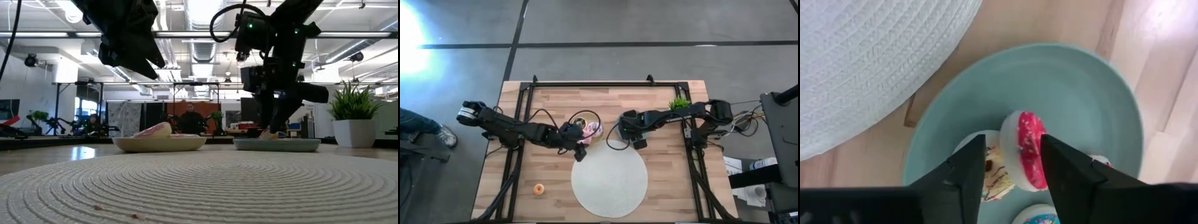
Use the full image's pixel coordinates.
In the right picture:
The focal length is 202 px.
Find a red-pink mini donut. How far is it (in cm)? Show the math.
Location: (1027, 149)
Endpoints: (1022, 111), (1024, 189)
Size in the image = √((1024 − 1022)² + (189 − 111)²) = 78 px
Actual size ≈ 4.5 cm
Depth = focal length × actual size ÷ size in the image = 202 × 4.5 ÷ 78 = 11.7 cm
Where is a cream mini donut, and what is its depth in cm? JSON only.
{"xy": [993, 168], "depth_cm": 12.6}
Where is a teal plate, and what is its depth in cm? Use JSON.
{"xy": [1074, 87], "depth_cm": 14.7}
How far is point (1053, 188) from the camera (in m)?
0.088
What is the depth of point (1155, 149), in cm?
19.8
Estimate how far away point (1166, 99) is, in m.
0.188
